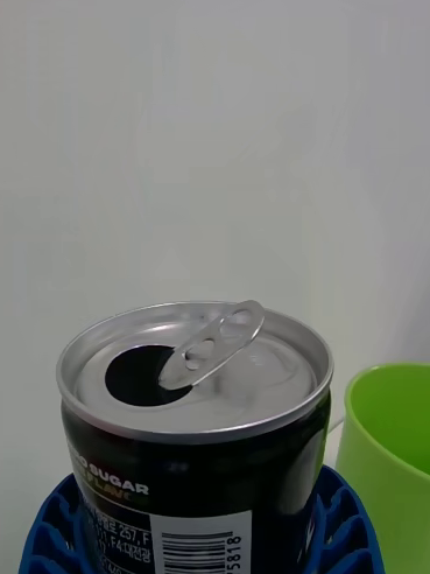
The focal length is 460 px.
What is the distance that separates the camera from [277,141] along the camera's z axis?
1.191 feet

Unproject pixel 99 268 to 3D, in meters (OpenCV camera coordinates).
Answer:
(-0.070, -0.011, 0.276)

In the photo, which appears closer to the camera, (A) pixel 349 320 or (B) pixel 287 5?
(B) pixel 287 5

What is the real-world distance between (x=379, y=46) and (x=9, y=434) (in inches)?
17.21

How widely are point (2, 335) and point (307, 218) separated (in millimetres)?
282

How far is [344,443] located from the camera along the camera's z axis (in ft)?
1.131

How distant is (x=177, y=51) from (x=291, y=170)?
0.476ft

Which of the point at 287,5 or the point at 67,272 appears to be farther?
the point at 287,5

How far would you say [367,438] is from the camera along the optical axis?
0.309 meters

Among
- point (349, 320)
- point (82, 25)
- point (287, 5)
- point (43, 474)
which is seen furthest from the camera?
point (349, 320)

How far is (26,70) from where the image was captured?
0.218 m

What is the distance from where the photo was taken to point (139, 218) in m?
0.287

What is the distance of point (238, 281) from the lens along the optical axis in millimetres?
376

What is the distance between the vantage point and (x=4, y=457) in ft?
0.864

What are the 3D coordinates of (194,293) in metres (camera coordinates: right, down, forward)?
(-0.016, 0.005, 0.342)

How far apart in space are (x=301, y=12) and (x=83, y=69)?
0.187 meters

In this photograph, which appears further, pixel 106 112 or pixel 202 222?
pixel 202 222

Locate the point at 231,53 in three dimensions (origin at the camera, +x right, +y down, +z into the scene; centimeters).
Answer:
(1.0, -15.1, 30.6)

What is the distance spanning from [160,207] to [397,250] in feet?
1.311

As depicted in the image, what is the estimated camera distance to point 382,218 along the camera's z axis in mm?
534

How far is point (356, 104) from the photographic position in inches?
16.79

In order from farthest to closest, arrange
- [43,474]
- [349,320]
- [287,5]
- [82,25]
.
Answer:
[349,320] → [287,5] → [43,474] → [82,25]

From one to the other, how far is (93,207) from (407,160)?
0.410 meters
